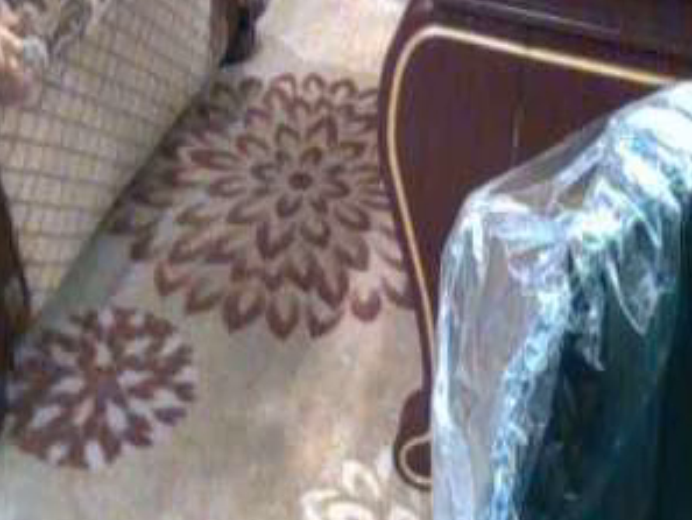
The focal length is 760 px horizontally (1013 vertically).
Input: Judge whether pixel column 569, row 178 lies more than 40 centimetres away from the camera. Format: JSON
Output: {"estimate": false}
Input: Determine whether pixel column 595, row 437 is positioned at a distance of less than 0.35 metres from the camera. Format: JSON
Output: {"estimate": true}
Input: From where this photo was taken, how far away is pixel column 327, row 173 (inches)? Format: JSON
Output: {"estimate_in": 49.8}
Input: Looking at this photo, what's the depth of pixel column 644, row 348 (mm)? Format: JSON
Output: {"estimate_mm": 197}
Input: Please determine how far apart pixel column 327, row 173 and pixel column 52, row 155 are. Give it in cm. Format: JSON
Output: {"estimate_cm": 44.7}
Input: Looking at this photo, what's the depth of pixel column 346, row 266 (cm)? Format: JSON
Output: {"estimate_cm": 111.7}
